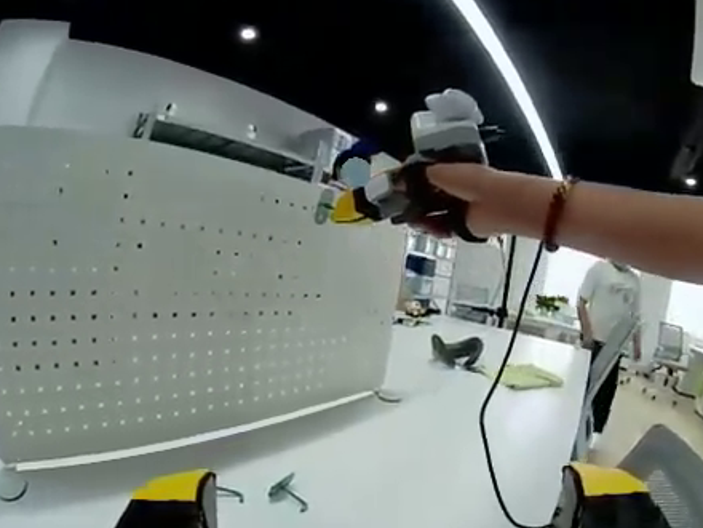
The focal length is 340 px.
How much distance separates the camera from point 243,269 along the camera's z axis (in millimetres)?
428

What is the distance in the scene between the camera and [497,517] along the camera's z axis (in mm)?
282

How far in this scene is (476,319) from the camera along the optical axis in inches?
84.80

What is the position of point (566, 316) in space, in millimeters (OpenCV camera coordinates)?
(2472, 528, 3297)

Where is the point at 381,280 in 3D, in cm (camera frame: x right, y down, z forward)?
(5.7, 3.2, 64.6)

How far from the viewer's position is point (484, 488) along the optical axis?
0.34 metres

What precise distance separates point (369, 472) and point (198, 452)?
23.0 cm

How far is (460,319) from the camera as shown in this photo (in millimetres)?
2134

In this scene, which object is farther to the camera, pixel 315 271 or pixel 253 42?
pixel 253 42

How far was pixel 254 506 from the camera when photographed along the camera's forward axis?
0.918 feet

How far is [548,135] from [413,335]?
2.75 meters

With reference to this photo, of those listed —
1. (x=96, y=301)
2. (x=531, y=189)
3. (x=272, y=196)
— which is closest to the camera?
(x=531, y=189)

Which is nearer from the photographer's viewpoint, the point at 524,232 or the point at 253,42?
the point at 524,232

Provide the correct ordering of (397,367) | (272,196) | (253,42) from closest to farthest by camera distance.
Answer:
(272,196), (397,367), (253,42)

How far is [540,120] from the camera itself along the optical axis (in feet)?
8.34

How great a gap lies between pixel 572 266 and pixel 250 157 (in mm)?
5016

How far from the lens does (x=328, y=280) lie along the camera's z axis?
54.5 centimetres

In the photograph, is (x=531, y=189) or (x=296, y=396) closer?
(x=531, y=189)

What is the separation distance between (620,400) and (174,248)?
4.38 m

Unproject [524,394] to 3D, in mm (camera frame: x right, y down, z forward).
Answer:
(449, 329, 745)

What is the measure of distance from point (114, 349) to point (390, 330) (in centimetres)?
52.4

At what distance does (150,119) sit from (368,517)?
2297 mm

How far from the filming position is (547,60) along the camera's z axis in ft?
7.13
